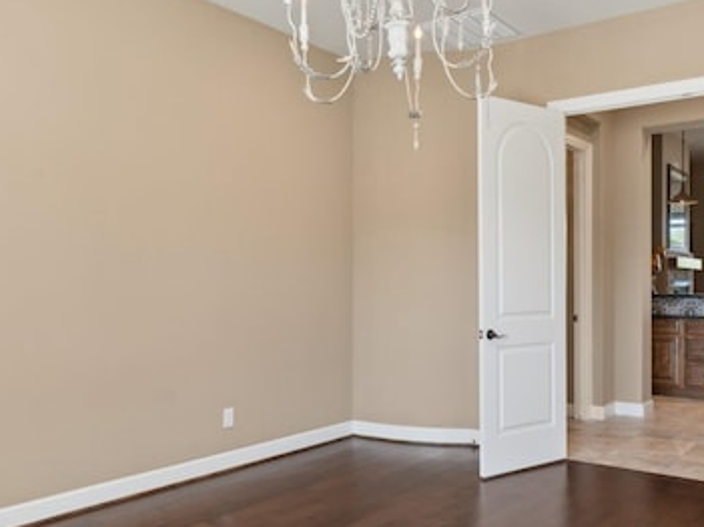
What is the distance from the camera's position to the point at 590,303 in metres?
6.12

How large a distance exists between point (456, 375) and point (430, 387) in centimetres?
23

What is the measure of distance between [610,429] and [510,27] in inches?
132

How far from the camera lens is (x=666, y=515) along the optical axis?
3.53 metres

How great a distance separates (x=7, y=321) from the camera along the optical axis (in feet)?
11.3

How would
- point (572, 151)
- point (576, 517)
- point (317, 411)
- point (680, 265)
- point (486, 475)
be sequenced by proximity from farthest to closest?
1. point (680, 265)
2. point (572, 151)
3. point (317, 411)
4. point (486, 475)
5. point (576, 517)

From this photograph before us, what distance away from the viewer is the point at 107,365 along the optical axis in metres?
3.87

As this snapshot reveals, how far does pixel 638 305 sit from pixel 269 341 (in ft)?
11.7

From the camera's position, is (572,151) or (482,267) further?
(572,151)

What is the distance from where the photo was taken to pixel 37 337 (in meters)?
3.57

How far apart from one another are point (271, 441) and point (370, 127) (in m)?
2.56

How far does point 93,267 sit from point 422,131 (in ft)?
8.94

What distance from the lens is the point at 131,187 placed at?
402 centimetres

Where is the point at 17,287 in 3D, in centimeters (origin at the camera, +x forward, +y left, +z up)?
(350, 167, -12)

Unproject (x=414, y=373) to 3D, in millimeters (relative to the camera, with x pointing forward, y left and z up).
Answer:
(5319, -490, -864)

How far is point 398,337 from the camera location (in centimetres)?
539

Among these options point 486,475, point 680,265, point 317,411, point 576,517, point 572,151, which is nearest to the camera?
point 576,517

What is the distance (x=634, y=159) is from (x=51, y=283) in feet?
16.9

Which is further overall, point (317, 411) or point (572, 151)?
point (572, 151)

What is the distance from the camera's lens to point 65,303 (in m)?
3.69

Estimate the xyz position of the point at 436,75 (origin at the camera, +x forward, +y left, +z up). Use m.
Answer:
(5.38, -0.66, 1.46)

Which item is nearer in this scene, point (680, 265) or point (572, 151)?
point (572, 151)

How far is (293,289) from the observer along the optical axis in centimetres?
505
